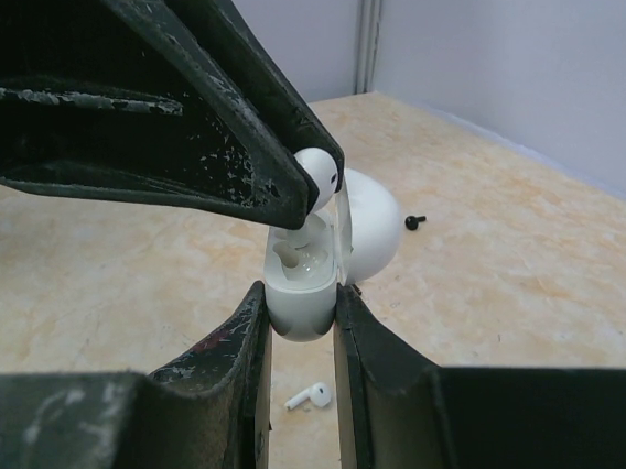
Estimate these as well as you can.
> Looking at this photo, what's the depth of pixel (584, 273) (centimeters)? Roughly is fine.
Roughly 43 cm from the viewpoint.
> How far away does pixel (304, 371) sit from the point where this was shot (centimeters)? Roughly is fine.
I'd say 33 cm.
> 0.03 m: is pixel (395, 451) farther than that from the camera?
Yes
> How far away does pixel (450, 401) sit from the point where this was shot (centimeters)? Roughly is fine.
Somewhere near 4 cm.
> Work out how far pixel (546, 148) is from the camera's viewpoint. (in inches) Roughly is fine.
Pixel (546, 148) sits about 25 in away.
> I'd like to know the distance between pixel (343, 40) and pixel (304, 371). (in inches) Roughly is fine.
It comes to 29 in.
